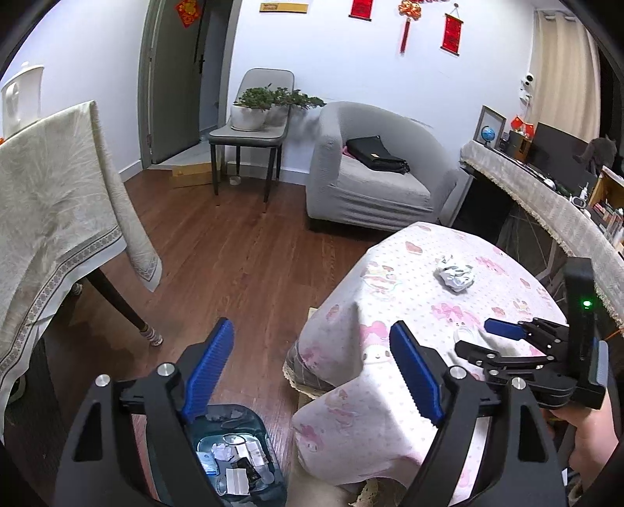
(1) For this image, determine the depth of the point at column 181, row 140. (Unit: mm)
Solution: The point at column 181, row 140 sits about 2054 mm away.
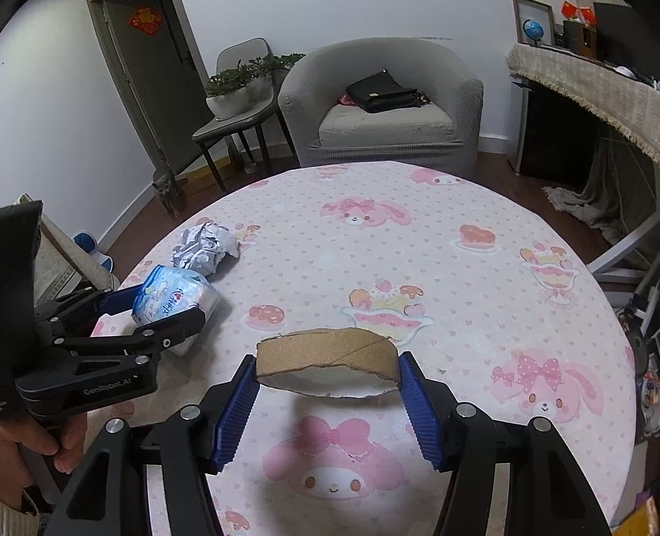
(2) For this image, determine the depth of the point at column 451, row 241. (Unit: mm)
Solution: The point at column 451, row 241 sits about 202 mm away.
